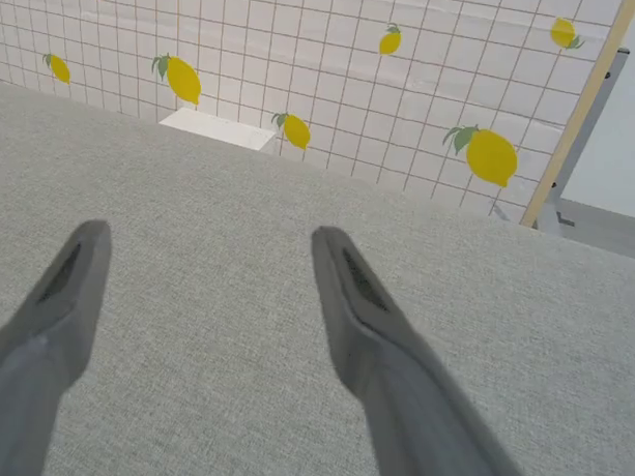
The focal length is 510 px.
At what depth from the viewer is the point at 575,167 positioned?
1.06 meters

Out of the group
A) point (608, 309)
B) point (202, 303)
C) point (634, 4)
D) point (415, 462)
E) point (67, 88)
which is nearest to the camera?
point (415, 462)

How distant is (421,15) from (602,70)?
0.26m

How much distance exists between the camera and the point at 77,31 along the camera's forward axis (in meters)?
1.00

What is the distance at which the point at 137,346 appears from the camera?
265mm

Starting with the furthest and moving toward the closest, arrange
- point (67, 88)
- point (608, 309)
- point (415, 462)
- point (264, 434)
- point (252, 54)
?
point (67, 88) > point (252, 54) > point (608, 309) > point (264, 434) > point (415, 462)

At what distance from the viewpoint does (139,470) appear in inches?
8.65

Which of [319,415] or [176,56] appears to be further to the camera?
[176,56]

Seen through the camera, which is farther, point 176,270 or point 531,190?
point 531,190

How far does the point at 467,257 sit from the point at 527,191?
595 mm

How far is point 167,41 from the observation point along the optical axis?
95.8 cm

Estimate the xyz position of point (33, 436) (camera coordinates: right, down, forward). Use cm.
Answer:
(-4.0, 2.9, 6.9)

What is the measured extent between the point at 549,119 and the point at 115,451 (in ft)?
2.68

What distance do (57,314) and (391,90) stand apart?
0.87 m

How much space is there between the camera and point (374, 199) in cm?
43.7

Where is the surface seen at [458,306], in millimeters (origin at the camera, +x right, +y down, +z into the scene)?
(82, 40, 343)

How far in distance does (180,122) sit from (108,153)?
585mm

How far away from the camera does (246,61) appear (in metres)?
0.94

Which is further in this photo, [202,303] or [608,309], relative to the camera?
[608,309]

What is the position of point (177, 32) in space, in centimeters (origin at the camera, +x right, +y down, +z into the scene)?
(-26.3, -40.0, 94.1)

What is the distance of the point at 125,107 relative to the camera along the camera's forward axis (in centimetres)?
107.6

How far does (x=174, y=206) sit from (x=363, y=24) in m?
0.61

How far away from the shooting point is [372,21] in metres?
0.84
